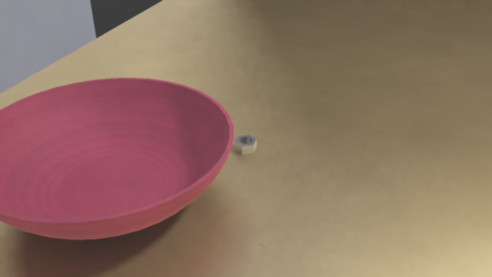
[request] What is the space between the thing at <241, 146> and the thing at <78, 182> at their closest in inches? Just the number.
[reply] 1.2
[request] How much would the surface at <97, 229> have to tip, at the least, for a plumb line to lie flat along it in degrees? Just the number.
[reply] 26
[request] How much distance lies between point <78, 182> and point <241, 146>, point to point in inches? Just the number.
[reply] 5.1
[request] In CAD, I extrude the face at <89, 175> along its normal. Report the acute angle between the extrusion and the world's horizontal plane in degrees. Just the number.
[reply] 90
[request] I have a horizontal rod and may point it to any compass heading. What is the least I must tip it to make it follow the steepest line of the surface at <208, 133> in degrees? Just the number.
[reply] 53
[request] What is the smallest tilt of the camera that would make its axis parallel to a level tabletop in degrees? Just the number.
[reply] 32
